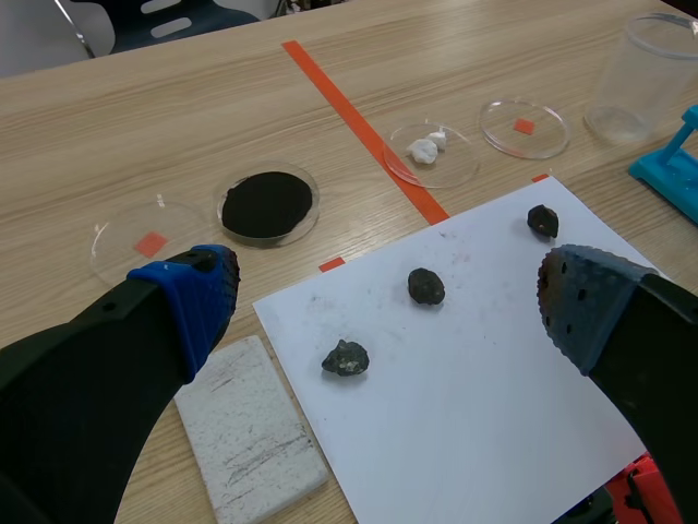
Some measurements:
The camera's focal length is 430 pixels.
Prompt: Which of the point at (11, 258) or the point at (73, 332) is the shorter distance from the camera?
Response: the point at (73, 332)

Prompt: Which is closer: the point at (170, 158), the point at (205, 372)?
Response: the point at (205, 372)

Prompt: What's the z-distance of the point at (369, 42) from the camera?
Response: 52.9 centimeters

Prompt: In terms of distance to the camera, which is greater: the point at (96, 495) or the point at (74, 209)?
Response: the point at (74, 209)

Prompt: dist the point at (170, 158) to the point at (96, 495)?
Response: 37.6 centimeters

